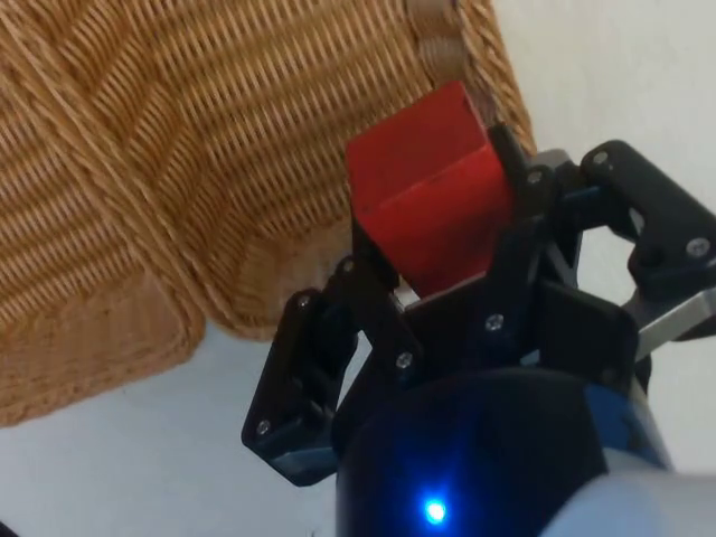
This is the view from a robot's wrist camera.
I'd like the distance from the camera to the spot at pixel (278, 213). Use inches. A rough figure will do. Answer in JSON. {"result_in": 16}
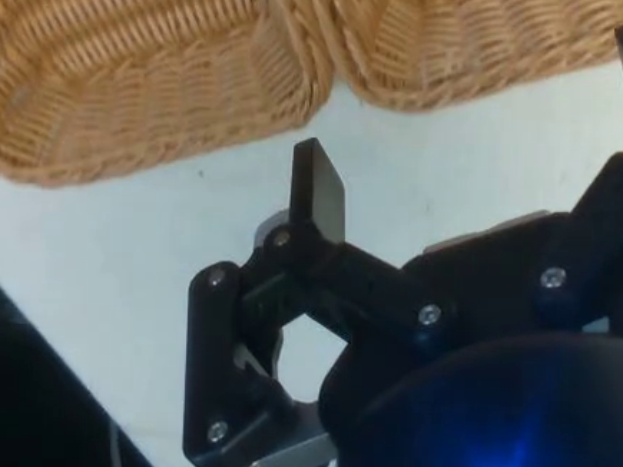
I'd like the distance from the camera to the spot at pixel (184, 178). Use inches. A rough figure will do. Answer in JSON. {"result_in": 21}
